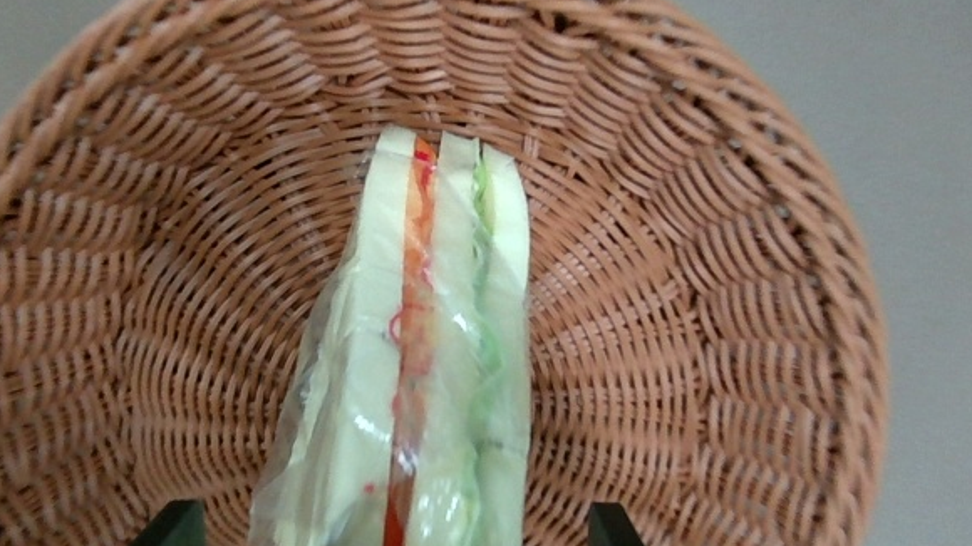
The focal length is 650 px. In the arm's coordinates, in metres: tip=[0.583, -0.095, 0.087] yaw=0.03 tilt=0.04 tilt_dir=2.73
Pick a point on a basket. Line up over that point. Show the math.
Basket: pixel (113, 312)
Going straight down, the gripper lands at: (402, 511)
Offset right in the picture ≈ -0.111 m
Offset up in the picture ≈ 0.039 m
Picture right, in the arm's axes = (cos(yaw), sin(yaw)) = (cos(0.03), sin(0.03)) = (1.000, 0.030)
Picture up, in the arm's axes = (-sin(yaw), cos(yaw)) = (-0.030, 1.000)
Move = offset right * picture right + offset up * picture up = -0.111 * (1.000, 0.030) + 0.039 * (-0.030, 1.000) = (-0.112, 0.036) m
Target = tip + move = (0.583, -0.095) + (-0.112, 0.036) = (0.471, -0.059) m
Length of the move = sqrt((-0.112)^2 + 0.036^2) = 0.118 m
Lined up already (within 0.02 m)? 0.118 >= 0.02, so no
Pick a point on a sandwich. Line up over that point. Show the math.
Sandwich: pixel (413, 429)
Going straight down, the gripper lands at: (402, 511)
Offset right in the picture ≈ 0.005 m
Offset up in the picture ≈ 0.029 m
Picture right, in the arm's axes = (cos(yaw), sin(yaw)) = (cos(0.03), sin(0.03)) = (1.000, 0.030)
Picture up, in the arm's axes = (-sin(yaw), cos(yaw)) = (-0.030, 1.000)
Move = offset right * picture right + offset up * picture up = 0.005 * (1.000, 0.030) + 0.029 * (-0.030, 1.000) = (0.004, 0.029) m
Target = tip + move = (0.583, -0.095) + (0.004, 0.029) = (0.587, -0.066) m
Length of the move = sqrt(0.004^2 + 0.029^2) = 0.029 m
Lined up already (within 0.02 m)? 0.029 >= 0.02, so no
